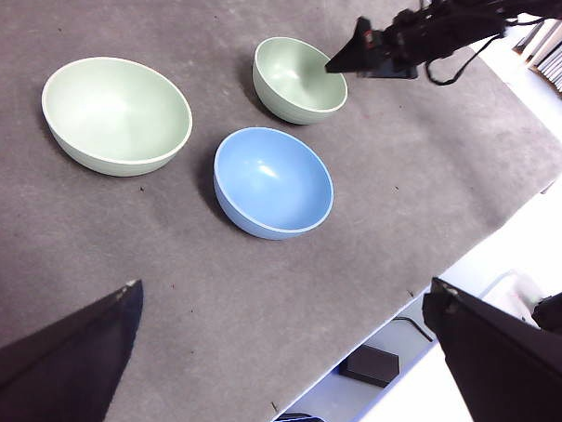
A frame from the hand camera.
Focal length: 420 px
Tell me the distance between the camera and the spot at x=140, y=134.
472 mm

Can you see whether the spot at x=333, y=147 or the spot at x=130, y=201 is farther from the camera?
the spot at x=333, y=147

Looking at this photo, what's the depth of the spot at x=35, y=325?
342 mm

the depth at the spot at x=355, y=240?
523 mm

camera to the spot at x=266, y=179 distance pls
510 mm

